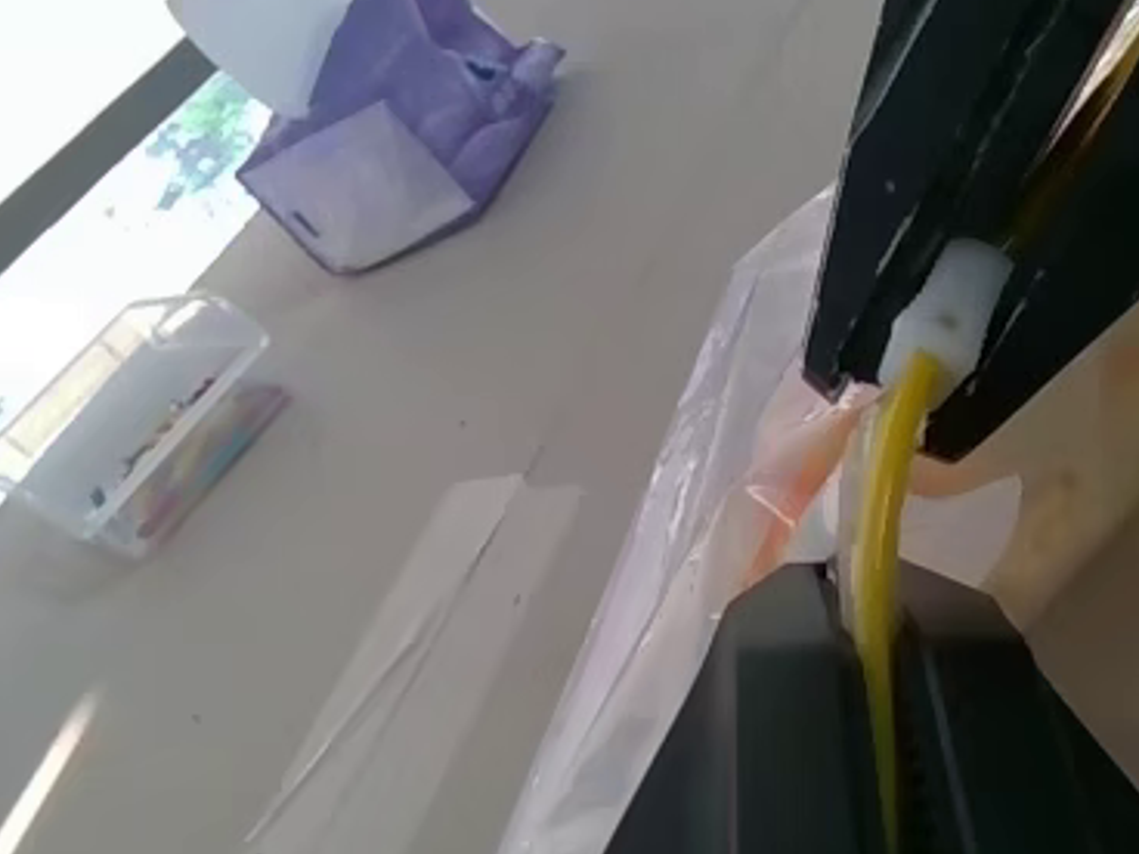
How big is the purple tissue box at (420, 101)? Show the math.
Physical size: about 12.3 cm
Edge pixels: (317, 256), (478, 14)
Size in pixels = sqrt((478 - 317)^2 + (256 - 14)^2) = 291 px
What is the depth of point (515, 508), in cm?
31.7
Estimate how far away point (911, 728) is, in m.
0.072
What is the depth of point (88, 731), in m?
0.372
